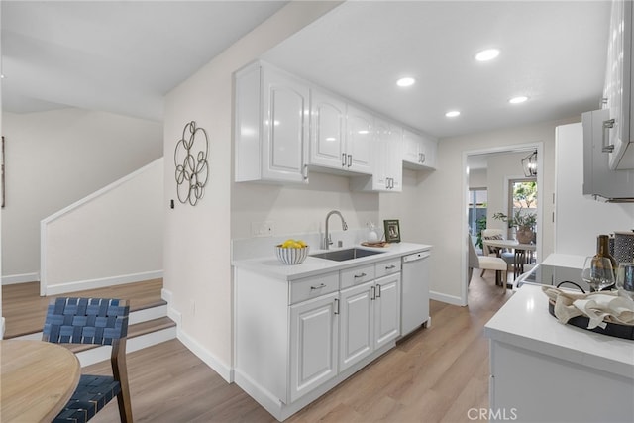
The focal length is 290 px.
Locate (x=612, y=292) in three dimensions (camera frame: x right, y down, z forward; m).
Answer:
(1.25, 0.34, 1.22)

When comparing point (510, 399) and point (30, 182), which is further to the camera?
point (30, 182)

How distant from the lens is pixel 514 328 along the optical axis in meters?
1.04

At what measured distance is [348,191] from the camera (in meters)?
3.17

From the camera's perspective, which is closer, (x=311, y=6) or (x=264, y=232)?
(x=311, y=6)

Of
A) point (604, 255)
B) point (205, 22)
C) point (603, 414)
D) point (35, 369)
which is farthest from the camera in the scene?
point (205, 22)

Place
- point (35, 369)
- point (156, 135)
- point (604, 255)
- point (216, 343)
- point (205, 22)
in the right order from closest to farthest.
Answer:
point (35, 369), point (604, 255), point (205, 22), point (216, 343), point (156, 135)

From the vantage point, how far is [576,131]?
2.55m

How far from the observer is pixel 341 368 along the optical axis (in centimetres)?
210

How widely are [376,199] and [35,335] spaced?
347cm

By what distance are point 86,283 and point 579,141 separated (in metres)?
5.40

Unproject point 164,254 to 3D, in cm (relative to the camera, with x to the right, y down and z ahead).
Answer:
(-166, 47, 315)

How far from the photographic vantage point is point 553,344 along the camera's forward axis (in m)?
0.92

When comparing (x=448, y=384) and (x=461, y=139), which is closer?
(x=448, y=384)

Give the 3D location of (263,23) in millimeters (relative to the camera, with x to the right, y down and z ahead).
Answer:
(-357, -1243, 1905)

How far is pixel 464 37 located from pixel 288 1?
1.06m

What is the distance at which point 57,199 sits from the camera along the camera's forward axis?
165 inches

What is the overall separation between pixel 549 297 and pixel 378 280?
4.42ft

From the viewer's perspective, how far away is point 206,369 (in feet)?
7.66

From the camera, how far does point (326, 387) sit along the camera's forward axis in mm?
2047

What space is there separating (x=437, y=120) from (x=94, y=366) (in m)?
4.06

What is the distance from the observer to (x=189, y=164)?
2.69m

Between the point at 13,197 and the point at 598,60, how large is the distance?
6314 millimetres
